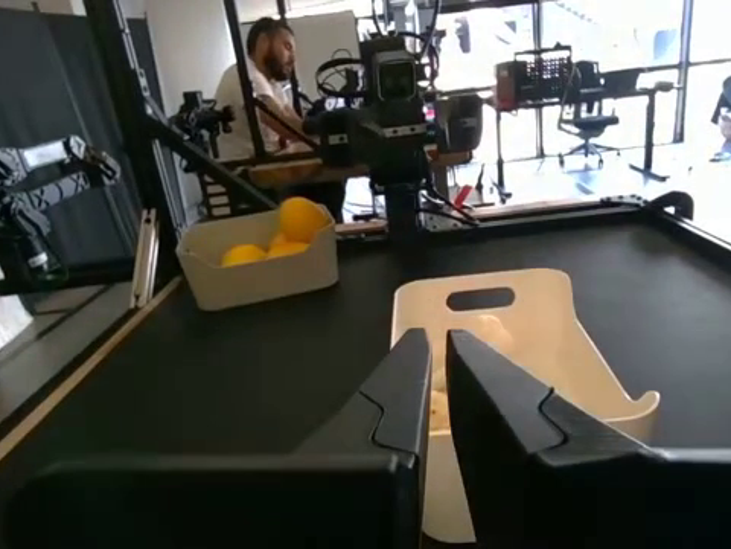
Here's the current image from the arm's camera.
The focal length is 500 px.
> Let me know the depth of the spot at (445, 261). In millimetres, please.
about 670 millimetres
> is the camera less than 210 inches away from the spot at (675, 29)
yes
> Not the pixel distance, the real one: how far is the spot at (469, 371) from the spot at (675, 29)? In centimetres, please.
about 430.8 centimetres
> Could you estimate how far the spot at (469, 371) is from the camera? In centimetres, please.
about 8.2 centimetres
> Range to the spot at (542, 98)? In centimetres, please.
about 325.9 centimetres
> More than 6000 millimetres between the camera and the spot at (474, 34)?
no
